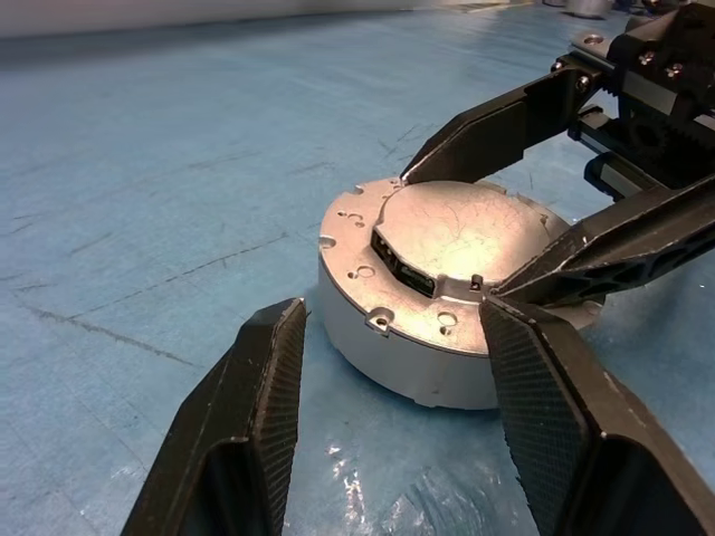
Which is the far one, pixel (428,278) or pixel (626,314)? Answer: pixel (626,314)
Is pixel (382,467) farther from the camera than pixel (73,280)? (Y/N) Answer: N
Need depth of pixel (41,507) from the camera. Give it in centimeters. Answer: 10.1
